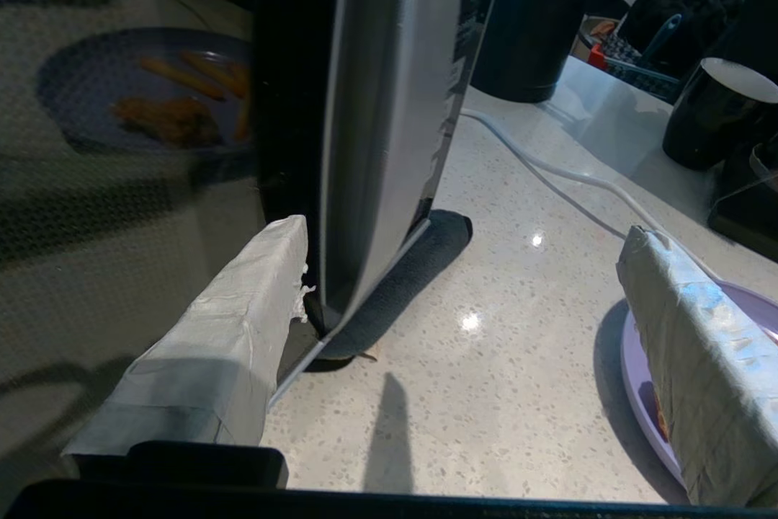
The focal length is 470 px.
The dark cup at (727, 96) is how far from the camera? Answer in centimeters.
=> 47.2cm
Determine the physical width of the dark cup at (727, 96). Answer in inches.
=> 3.2in
